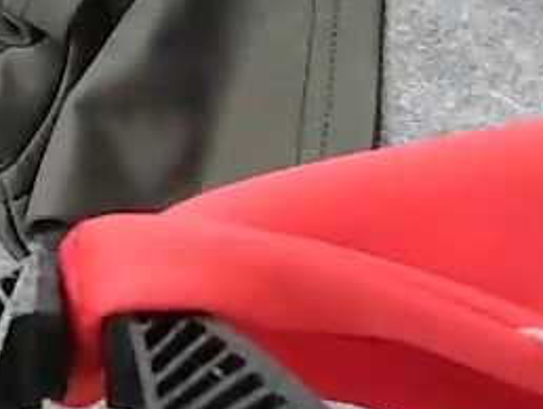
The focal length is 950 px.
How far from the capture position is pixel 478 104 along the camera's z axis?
0.229 m

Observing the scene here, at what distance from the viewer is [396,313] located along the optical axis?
128mm

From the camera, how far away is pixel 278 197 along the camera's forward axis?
13.6 cm

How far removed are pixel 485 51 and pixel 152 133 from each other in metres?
0.080

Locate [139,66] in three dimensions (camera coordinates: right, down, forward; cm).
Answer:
(-3.1, -3.3, 22.4)

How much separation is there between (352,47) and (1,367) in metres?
0.149

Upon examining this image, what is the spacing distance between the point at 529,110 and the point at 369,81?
1.39 inches

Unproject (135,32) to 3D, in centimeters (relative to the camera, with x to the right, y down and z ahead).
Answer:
(-3.2, -4.1, 22.6)

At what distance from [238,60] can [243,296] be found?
0.123 metres

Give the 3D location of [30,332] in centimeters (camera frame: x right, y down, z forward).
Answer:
(-3.0, 1.6, 11.7)

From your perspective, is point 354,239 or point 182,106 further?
point 182,106

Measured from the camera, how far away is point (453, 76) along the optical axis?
0.761 ft

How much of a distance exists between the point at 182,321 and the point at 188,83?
0.392ft

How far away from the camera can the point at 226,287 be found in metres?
0.124

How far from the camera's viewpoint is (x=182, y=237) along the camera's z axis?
127 millimetres

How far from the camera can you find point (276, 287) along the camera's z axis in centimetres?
12.5

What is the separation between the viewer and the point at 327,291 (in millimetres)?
127

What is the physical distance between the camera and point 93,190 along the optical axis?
21.2cm
